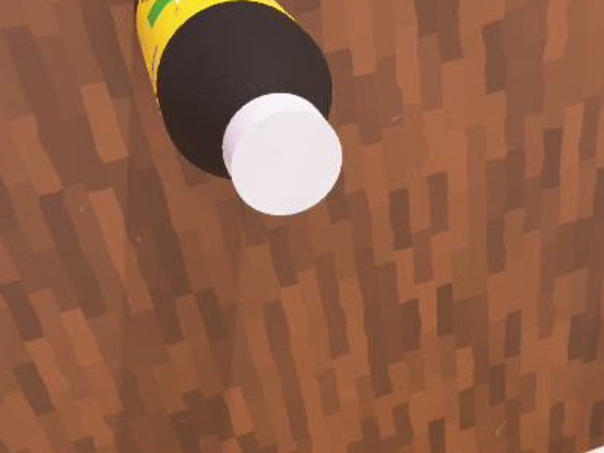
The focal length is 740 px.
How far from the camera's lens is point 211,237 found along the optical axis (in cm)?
38.8

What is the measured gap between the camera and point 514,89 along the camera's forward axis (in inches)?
15.49

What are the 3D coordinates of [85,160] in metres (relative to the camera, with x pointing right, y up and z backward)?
(-0.102, 0.031, -0.350)

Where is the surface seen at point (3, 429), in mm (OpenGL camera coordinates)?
(-167, -114, -412)

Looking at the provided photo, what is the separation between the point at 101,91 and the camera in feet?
1.104

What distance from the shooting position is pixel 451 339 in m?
0.470

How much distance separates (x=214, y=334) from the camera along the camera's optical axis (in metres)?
0.419

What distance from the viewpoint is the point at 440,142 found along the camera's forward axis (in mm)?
397

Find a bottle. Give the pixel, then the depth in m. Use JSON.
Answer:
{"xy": [238, 82], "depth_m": 0.208}

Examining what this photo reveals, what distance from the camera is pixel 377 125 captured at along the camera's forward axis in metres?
0.382

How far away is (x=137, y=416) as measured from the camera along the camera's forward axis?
433 mm
